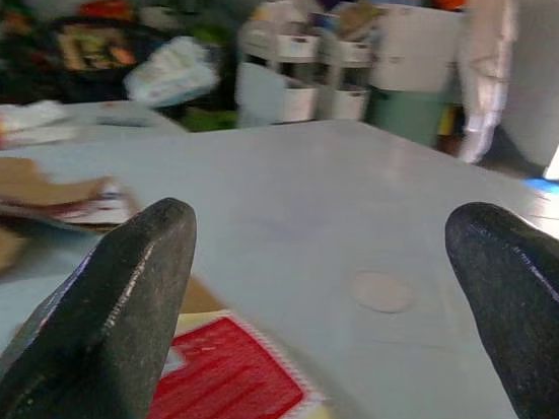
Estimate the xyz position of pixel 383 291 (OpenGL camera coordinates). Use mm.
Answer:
(77, -60, -308)

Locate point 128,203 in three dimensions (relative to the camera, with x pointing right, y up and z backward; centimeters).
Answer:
(-13.0, 0.6, -35.9)

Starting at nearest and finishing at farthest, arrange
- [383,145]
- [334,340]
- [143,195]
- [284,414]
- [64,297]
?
[64,297] < [284,414] < [334,340] < [143,195] < [383,145]

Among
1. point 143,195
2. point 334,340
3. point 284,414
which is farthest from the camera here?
point 143,195

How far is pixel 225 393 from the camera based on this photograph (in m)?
0.20

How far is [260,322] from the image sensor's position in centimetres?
26.4

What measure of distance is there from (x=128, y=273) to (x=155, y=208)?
0.083 ft

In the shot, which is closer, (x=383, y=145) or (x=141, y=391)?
(x=141, y=391)

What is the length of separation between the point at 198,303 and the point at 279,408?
3.74 inches

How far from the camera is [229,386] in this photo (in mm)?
204

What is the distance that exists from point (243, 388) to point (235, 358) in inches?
0.76

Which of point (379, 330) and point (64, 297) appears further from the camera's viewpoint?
point (379, 330)

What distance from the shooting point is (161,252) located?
0.252 ft

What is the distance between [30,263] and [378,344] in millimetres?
236

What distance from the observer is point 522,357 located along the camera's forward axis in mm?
74

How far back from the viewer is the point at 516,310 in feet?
0.24

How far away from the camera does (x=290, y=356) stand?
0.793ft

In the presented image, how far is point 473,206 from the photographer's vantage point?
3.79 inches

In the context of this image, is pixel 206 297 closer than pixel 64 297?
No

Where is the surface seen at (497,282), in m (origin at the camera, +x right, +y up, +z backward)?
(0.042, -0.014, -0.081)

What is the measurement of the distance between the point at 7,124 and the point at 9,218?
3.473ft

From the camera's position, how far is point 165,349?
3.30 inches
